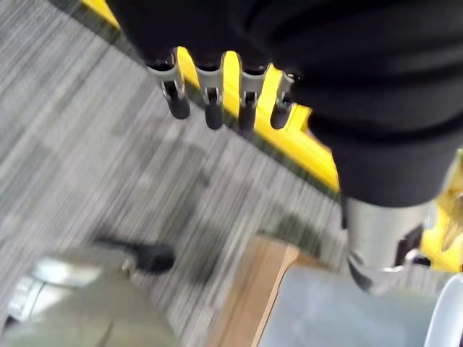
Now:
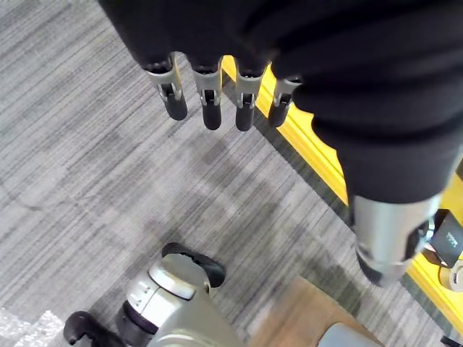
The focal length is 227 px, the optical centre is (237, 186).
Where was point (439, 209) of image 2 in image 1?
hidden
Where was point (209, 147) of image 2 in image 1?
[119, 125]
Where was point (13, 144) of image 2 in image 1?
out of view
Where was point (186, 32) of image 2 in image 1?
on the gripper
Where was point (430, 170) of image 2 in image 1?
on the gripper
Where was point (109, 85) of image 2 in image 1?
out of view
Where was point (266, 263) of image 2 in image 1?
[217, 232]
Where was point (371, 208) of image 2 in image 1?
on the gripper
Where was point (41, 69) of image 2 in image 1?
out of view
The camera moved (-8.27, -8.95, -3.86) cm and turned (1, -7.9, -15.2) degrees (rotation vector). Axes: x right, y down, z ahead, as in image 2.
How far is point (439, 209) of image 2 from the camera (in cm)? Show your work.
Match in image 1: hidden, so can't triangulate
Depth ≈ 47.1 cm
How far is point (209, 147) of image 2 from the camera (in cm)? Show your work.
Match in image 1: (119, 125)
Lens distortion: small
Corrected for the turn = (119, 125) rotated by (-1, 7.9, 15.2) degrees = (174, 109)
Parallax in y = 109 - 147 = -38 px
Pixels from centre = 109 - 186 = -77 px
Depth = (focal length * move down - pixels from centre * move ahead) / parallax = (227 * (-8.95) - (-77) * (-3.86)) / (-38) = (-2031.65 - 297.22) / (-38) = -2328.87 / (-38) = 61.3 cm
